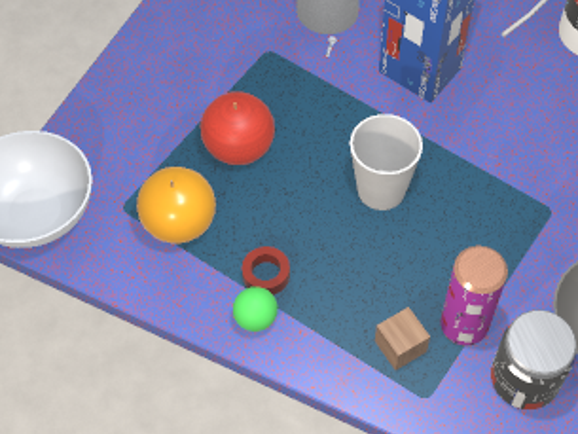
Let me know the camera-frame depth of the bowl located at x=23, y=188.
123.6 cm
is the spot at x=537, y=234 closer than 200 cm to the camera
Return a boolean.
True
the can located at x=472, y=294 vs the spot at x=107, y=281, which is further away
The spot at x=107, y=281
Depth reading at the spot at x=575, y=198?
122.2 cm
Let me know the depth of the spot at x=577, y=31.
130.0 cm
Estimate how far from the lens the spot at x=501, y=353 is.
104.6 cm
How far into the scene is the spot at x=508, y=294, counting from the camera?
116.1 cm
